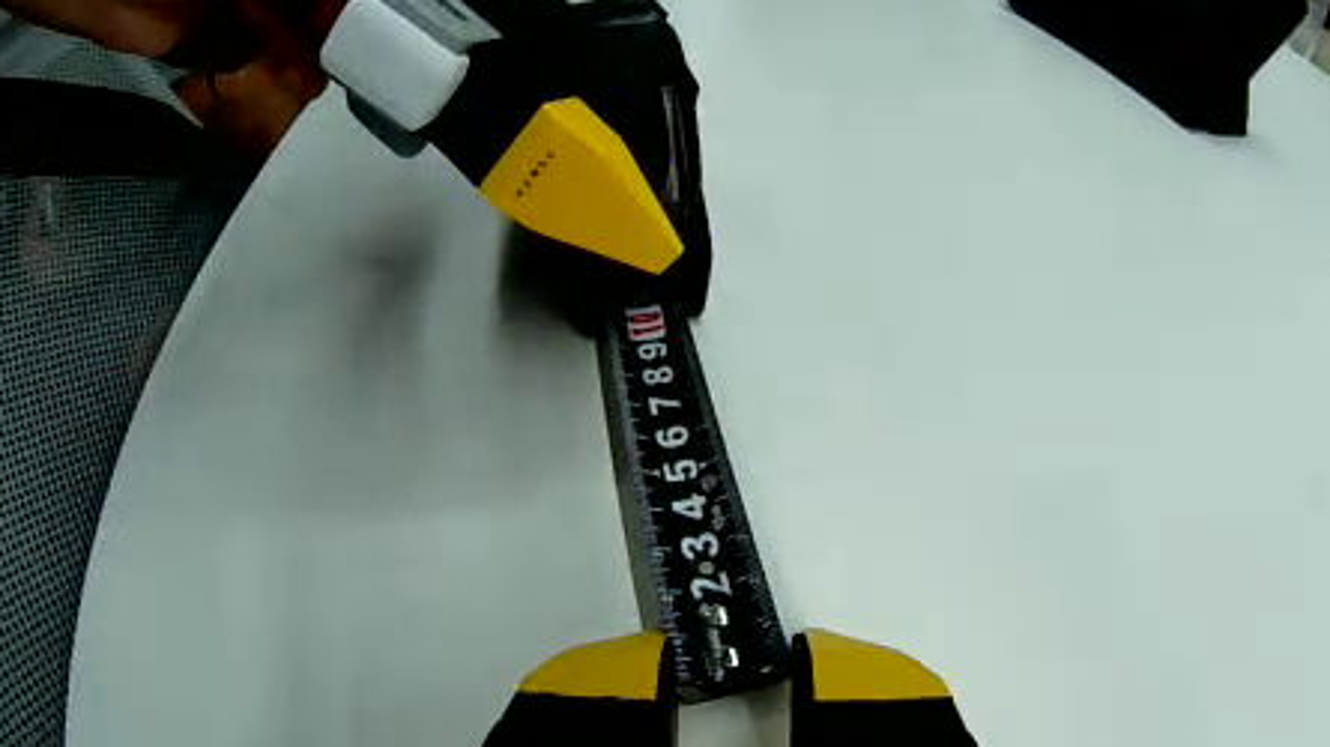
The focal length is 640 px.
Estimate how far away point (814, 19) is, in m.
0.391
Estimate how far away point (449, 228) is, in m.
0.230
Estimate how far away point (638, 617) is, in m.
0.133
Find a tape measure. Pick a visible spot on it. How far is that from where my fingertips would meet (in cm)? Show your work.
Where the fingertips would meet: at (754, 610), depth ≈ 12.5 cm
Tape measure: at (706, 599), depth ≈ 11.6 cm
Ahead = object depth − fingertip depth = 11.6 − 12.5 = -0.9 cm
Right of the fingertips ≈ -1.0 cm
Down from the fingertips ≈ -0.7 cm
Straight-line distance = √(ahead² + right² + down²) = √((-0.9)² + (-1.0)² + (-0.7)²) = 1.5 cm
